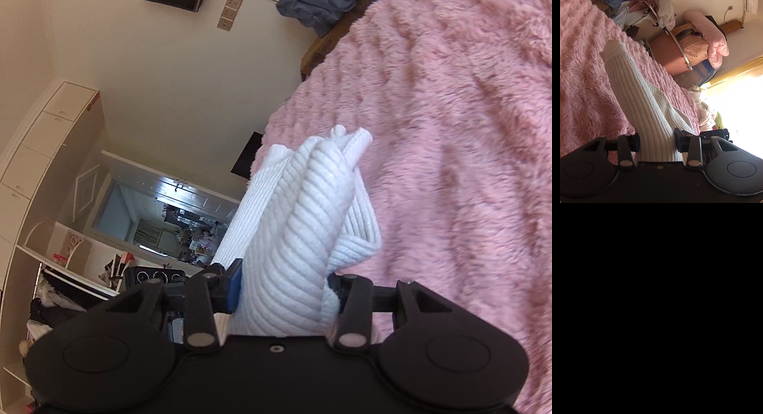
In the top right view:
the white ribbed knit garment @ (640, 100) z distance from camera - 12 cm.
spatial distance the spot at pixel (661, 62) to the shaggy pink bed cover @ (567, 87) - 132 cm.
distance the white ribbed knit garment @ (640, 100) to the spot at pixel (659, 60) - 139 cm.
